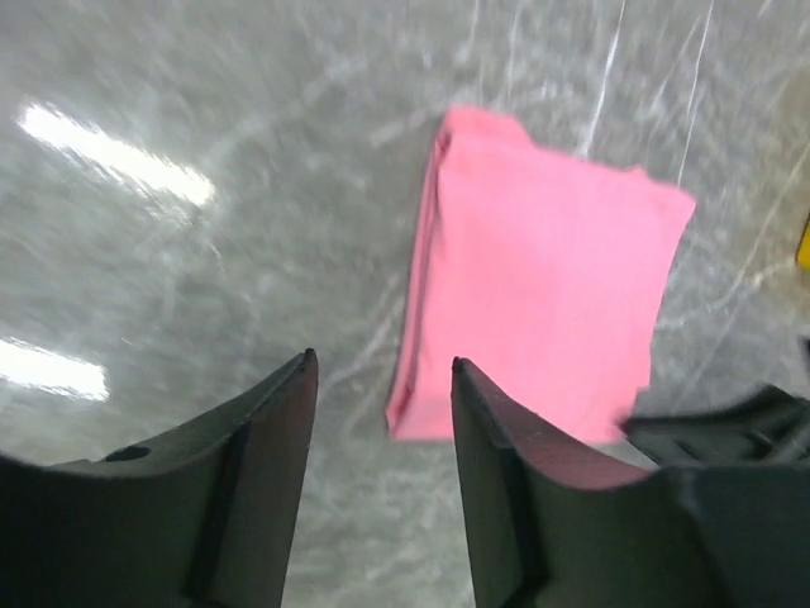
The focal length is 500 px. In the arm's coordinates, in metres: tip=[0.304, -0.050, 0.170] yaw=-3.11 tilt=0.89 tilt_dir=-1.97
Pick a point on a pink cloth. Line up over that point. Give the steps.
Pink cloth: at (544, 252)
Spot straight below the gripper: (271, 312)
Error right in the picture ~ 0.201 m
Error up in the picture ~ 0.038 m
Picture right, in the arm's axes = (cos(yaw), sin(yaw)) = (cos(-3.11), sin(-3.11)) = (-1.000, -0.032)
Picture up, in the arm's axes = (-sin(yaw), cos(yaw)) = (0.032, -1.000)
Move = error right * picture right + error up * picture up = 0.201 * (-1.000, -0.032) + 0.038 * (0.032, -1.000) = (-0.200, -0.044) m
Goal = tip + move = (0.304, -0.050) + (-0.200, -0.044) = (0.104, -0.094) m
Length of the move = sqrt((-0.200)**2 + (-0.044)**2) = 0.205 m
Lined up before moving (within 0.02 m)? 0.205 >= 0.02, so no
